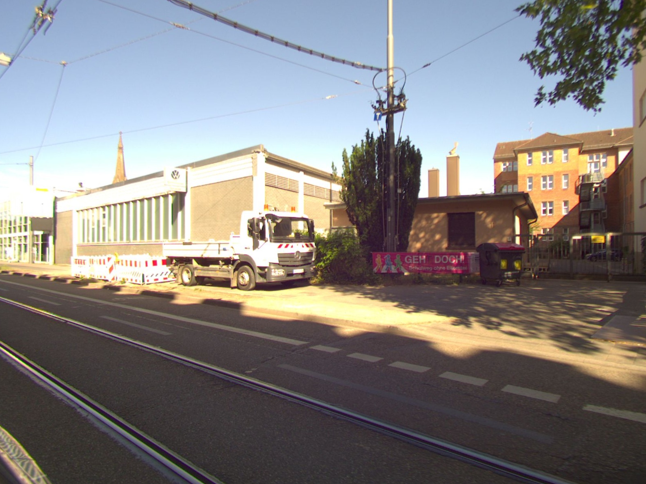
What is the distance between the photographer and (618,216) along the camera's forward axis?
66582mm

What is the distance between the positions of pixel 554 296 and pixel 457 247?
6026 mm

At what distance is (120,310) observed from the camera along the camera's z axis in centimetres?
1025

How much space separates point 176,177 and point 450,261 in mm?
14935

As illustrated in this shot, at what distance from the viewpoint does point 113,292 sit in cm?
1540

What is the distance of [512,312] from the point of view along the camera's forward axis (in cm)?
903

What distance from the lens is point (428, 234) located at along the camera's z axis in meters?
18.1

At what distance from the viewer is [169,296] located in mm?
13508

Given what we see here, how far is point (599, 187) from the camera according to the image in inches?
2688

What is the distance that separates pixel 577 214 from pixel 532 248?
58793 millimetres

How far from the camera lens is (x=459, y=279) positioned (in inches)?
634

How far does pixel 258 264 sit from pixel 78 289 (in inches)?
362

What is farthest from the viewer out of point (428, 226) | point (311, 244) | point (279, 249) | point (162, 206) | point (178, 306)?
point (162, 206)

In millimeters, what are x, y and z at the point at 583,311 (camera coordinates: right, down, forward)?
(5958, 1543, 9203)

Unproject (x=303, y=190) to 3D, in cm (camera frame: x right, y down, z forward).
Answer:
(-104, -265, 2131)

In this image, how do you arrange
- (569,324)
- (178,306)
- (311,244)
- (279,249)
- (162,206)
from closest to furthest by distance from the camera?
(569,324) → (178,306) → (279,249) → (311,244) → (162,206)

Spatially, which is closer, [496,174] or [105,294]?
[105,294]

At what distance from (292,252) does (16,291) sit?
11081 mm

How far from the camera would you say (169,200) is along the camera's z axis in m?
23.6

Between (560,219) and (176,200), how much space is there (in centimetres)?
6377

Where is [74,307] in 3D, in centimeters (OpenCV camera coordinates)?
(-665, 171, 1090)

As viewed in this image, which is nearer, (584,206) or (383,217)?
(383,217)
